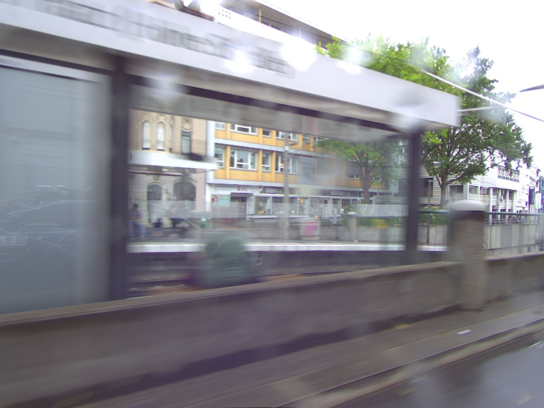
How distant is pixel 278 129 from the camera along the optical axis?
5.33 meters

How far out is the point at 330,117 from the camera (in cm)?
397

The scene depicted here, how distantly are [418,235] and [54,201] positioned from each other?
428 cm

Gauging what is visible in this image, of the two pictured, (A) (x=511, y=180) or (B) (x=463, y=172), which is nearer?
(B) (x=463, y=172)

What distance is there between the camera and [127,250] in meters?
2.76

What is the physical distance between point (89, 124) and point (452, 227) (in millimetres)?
4522

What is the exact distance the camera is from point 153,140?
280 centimetres

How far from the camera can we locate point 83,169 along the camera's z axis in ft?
8.28

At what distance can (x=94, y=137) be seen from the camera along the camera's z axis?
101 inches

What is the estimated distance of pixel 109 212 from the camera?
264 centimetres

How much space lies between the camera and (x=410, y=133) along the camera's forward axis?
15.2 feet

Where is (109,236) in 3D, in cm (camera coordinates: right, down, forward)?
(-131, 25, 267)

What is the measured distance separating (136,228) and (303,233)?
14.4 metres

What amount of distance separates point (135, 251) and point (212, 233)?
2.69 ft

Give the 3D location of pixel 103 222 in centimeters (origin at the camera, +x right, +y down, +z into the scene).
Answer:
(-133, 14, 261)

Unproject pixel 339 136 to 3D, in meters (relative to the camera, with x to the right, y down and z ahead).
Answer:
(1.17, -1.13, 5.88)

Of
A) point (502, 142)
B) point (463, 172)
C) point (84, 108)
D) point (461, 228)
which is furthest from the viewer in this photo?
point (463, 172)

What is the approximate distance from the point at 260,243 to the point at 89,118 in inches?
417

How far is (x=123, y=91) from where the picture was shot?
2.64 meters

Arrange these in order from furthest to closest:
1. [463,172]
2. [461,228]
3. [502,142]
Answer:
[463,172] → [502,142] → [461,228]

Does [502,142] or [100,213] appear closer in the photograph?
[100,213]

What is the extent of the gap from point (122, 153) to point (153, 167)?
0.27 metres

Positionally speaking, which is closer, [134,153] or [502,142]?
[134,153]
